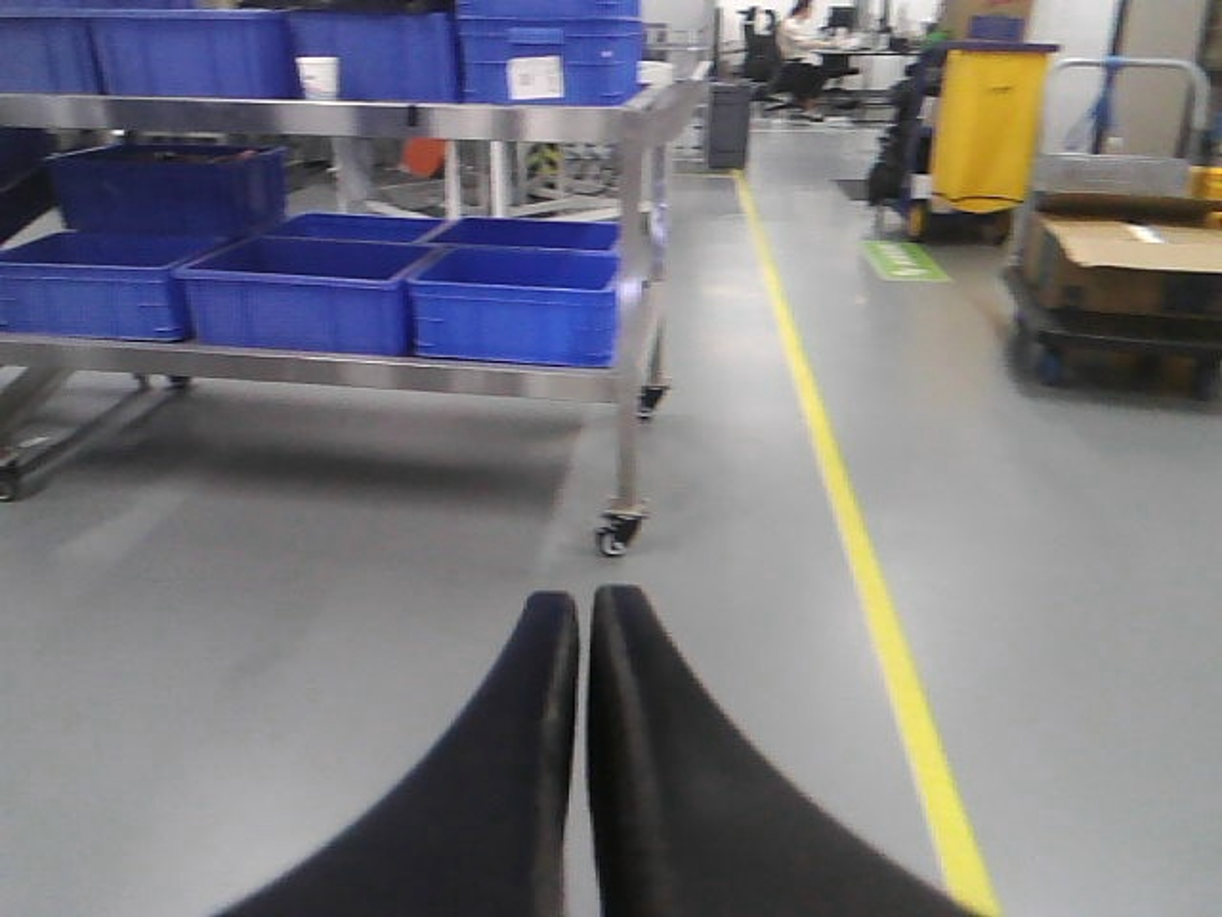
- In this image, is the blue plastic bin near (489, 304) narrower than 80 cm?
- yep
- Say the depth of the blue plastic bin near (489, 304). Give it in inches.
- 72.2 in.
